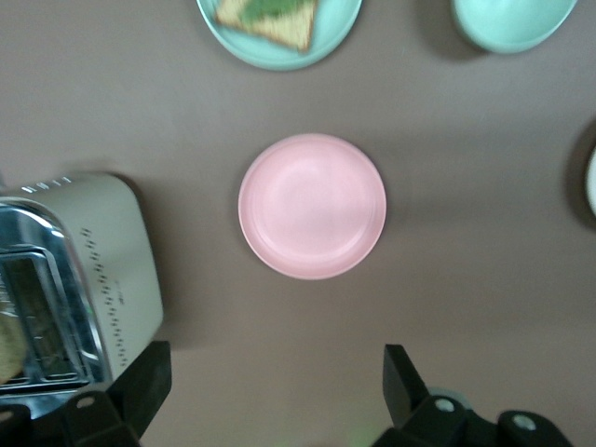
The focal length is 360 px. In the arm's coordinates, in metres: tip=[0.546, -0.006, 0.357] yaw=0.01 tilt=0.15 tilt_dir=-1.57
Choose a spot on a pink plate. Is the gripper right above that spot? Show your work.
Pink plate: at (312, 206)
Where the gripper would land: (293, 211)
Gap right in the image ≈ 0.026 m
Gap up in the image ≈ 0.008 m
Image right, in the arm's axes = (cos(yaw), sin(yaw)) = (cos(0.01), sin(0.01)) = (1.000, 0.010)
Image up, in the arm's axes = (-sin(yaw), cos(yaw)) = (-0.010, 1.000)
Move = gap right * image right + gap up * image up = 0.026 * (1.000, 0.010) + 0.008 * (-0.010, 1.000) = (0.026, 0.008) m
Target = tip + move = (0.546, -0.006) + (0.026, 0.008) = (0.572, 0.002) m
Length of the move = sqrt(0.026^2 + 0.008^2) = 0.027 m
Lined up (within 0.02 m)? 0.027 >= 0.02, so no
